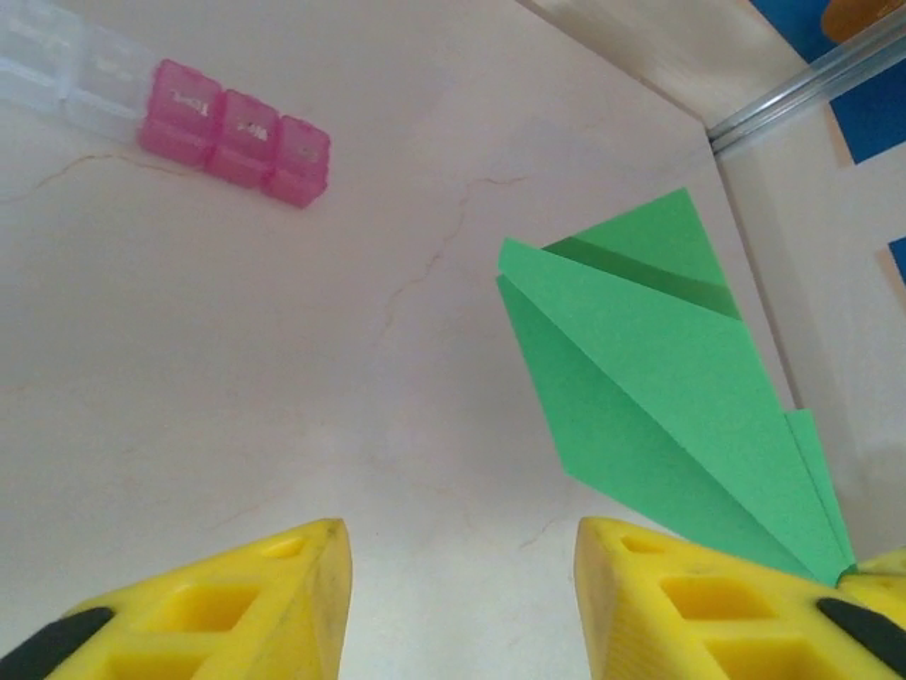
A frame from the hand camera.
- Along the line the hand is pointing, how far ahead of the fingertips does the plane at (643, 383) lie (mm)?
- The plane at (643, 383): 123 millimeters.
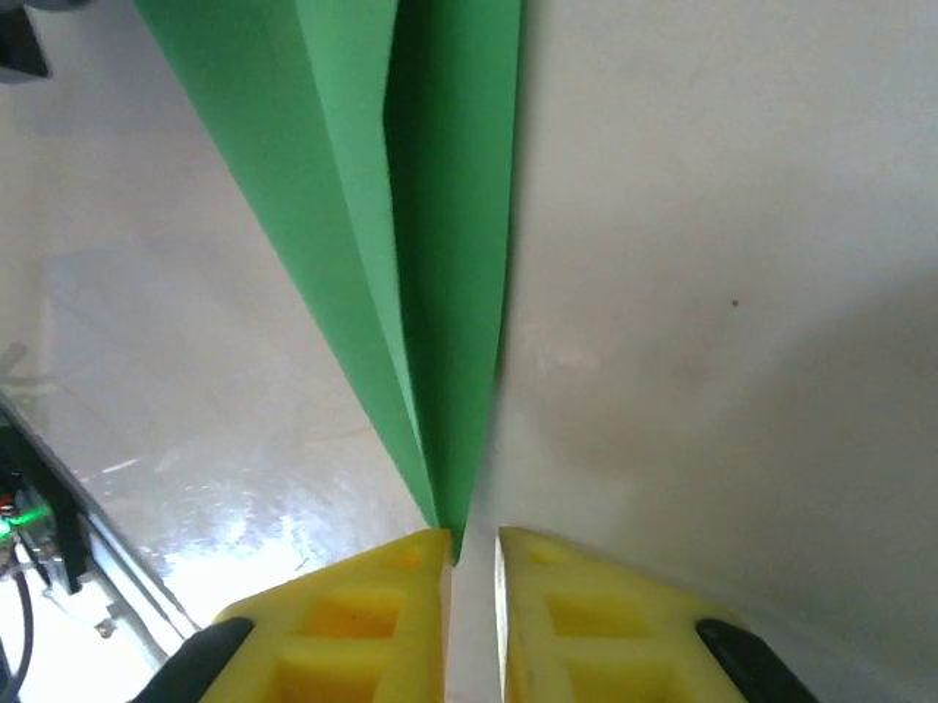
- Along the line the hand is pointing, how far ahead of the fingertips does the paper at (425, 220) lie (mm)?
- The paper at (425, 220): 12 millimeters.
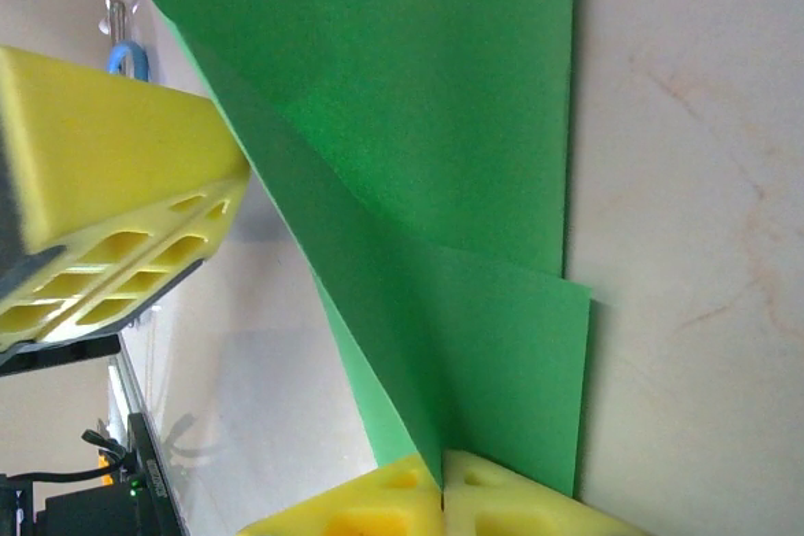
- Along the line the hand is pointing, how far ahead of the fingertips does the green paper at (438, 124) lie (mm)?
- The green paper at (438, 124): 18 millimeters.
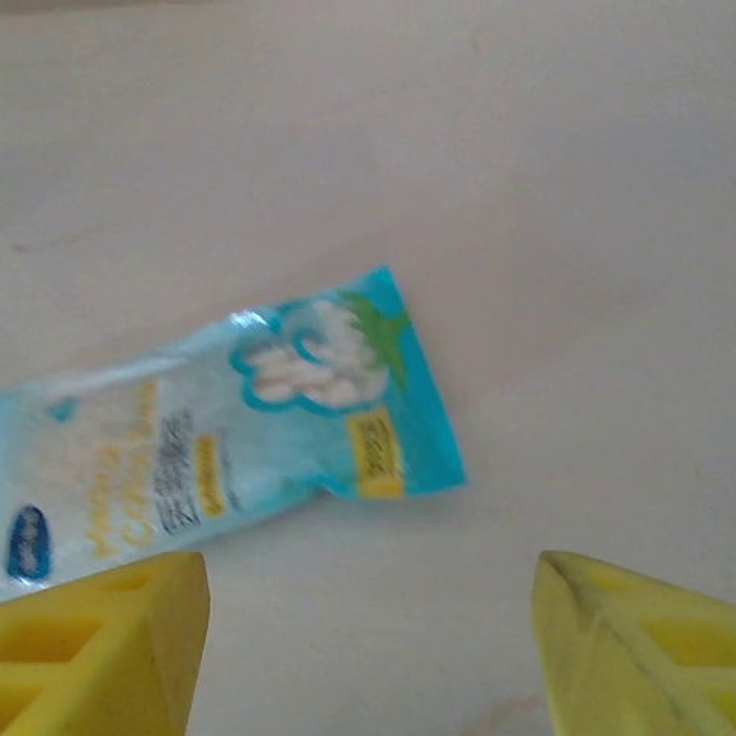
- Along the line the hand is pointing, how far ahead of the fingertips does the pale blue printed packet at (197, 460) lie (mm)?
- The pale blue printed packet at (197, 460): 77 millimeters.
